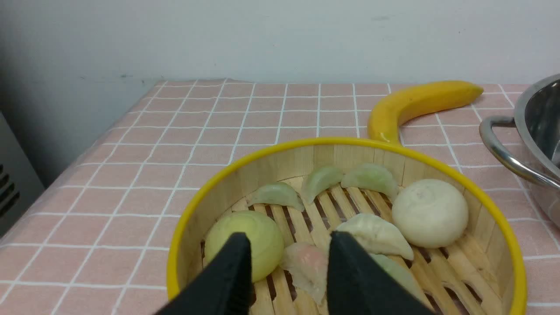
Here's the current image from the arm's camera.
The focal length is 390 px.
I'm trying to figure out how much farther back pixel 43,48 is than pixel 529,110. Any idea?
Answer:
It's 270 mm deeper.
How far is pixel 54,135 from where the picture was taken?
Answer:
I'd estimate 661 mm.
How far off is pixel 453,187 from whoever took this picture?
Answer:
I'd estimate 292 mm.
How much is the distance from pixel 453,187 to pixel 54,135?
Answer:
Straight line: 629 mm.
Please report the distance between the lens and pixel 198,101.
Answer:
Somewhere near 510 mm.
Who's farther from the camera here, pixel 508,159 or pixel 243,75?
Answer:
I'd go with pixel 243,75.
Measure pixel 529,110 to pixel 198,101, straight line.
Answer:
365 mm
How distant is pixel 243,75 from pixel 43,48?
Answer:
Just about 286 mm.
